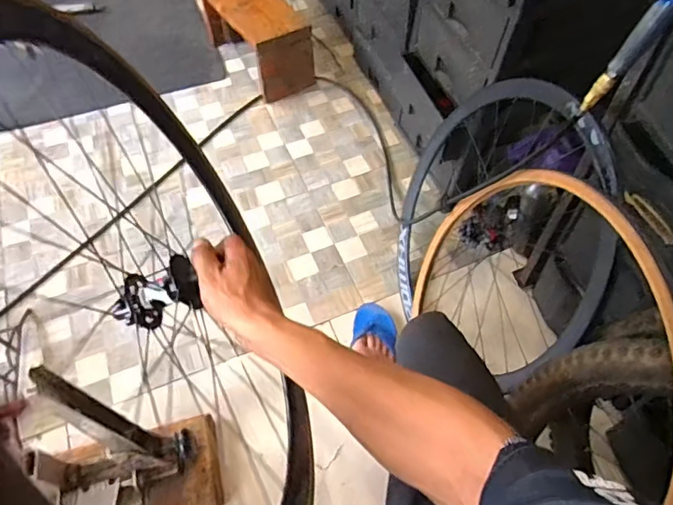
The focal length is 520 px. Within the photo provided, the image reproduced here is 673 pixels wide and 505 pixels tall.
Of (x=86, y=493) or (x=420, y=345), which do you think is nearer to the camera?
(x=420, y=345)

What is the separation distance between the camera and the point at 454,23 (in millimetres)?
1191

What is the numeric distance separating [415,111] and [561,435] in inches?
34.03

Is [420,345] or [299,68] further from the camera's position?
[299,68]

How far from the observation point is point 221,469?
107.4 cm

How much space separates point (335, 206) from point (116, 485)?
2.728ft

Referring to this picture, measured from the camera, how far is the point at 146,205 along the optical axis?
58.13 inches

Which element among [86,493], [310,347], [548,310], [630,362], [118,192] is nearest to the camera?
[310,347]

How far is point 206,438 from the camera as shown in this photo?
1.077 meters

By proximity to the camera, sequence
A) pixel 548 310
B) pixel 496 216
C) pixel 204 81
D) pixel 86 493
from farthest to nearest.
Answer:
pixel 204 81, pixel 496 216, pixel 548 310, pixel 86 493

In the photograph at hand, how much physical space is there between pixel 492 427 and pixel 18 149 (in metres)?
1.661

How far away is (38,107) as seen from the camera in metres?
1.649

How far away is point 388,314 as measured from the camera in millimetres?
1243

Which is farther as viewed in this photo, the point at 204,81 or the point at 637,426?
the point at 204,81

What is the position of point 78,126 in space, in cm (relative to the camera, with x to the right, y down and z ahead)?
(-79.2, -39.0, 164.9)

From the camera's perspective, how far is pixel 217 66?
1.797 m

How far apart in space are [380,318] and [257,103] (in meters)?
0.855

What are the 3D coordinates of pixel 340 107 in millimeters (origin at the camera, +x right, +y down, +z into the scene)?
(15, -473, 1688)

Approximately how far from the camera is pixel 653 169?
2.500 feet

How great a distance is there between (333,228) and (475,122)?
479 mm

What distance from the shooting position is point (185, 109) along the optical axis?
169.9cm

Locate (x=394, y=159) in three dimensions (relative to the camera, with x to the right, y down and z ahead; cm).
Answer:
(17.9, -28.8, 159.3)

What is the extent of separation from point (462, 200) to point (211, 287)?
25.87 inches
